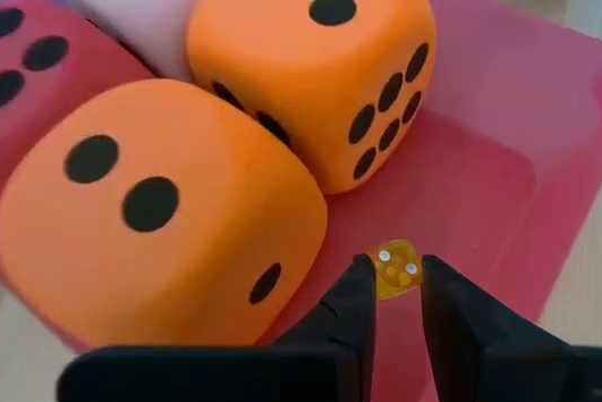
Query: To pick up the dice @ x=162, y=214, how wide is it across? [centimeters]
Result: 9.6 centimeters
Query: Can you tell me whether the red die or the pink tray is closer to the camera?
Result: the red die
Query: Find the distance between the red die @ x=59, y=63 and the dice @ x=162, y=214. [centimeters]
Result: 8.1 centimeters
